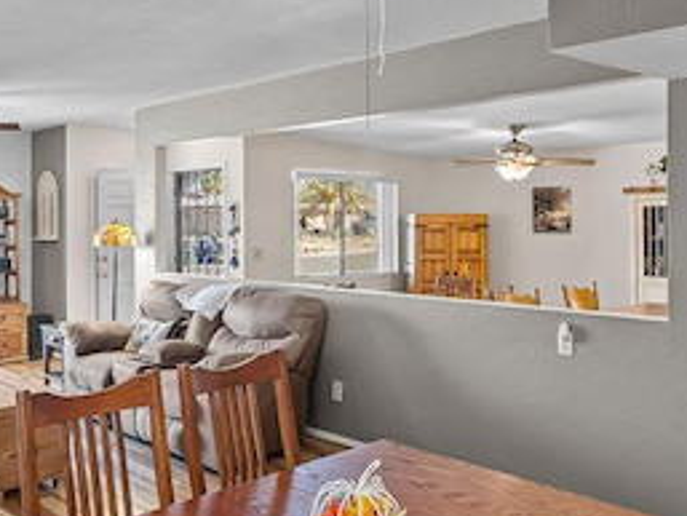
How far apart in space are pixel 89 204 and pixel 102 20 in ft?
15.0

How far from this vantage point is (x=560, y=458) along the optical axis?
4117 mm

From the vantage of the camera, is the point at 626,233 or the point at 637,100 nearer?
the point at 637,100

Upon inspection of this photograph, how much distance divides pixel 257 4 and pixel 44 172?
5443mm

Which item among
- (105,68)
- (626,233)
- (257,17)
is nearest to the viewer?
(257,17)

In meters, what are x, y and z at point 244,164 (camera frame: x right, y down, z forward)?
(-0.89, -0.82, 6.87)

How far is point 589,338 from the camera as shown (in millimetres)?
3990

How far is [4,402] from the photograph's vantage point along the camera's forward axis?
4085 millimetres

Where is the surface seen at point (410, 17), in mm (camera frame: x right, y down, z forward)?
(283, -1127, 3800)

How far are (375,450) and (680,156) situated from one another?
196 cm

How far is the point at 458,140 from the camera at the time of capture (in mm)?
8038

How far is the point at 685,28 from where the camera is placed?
9.16ft

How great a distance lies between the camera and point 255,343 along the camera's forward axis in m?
5.04

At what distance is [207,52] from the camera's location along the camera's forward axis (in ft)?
13.9

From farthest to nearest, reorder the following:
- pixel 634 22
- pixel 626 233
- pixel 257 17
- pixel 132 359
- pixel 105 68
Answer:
pixel 626 233 → pixel 132 359 → pixel 105 68 → pixel 257 17 → pixel 634 22

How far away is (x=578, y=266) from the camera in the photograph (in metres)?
9.20

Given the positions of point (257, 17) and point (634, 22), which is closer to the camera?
point (634, 22)

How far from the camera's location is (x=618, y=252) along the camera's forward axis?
8.94 m

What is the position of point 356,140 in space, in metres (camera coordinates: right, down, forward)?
(0.08, -1.15, 7.88)

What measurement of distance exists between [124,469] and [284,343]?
275cm

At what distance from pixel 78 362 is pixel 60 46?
8.38 ft

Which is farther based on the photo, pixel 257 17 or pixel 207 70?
pixel 207 70

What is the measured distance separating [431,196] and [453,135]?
176 centimetres
